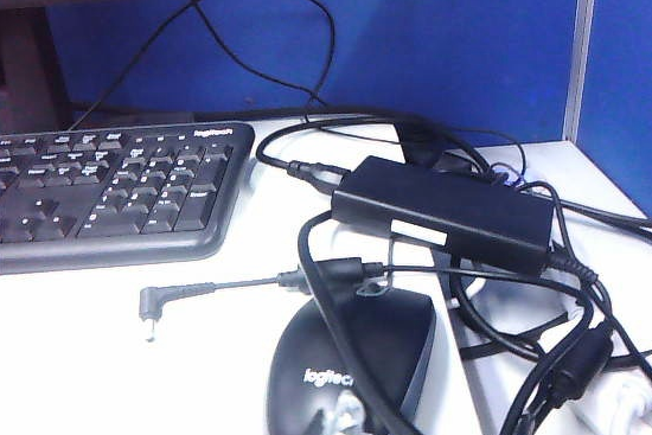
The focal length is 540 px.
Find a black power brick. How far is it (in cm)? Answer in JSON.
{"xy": [492, 224], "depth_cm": 31.1}
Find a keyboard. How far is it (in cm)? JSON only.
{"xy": [127, 194], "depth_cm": 35.1}
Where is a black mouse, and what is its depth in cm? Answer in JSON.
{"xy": [390, 321], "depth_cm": 21.6}
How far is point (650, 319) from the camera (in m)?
0.35
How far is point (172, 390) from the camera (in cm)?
23.3
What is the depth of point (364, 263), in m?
0.29
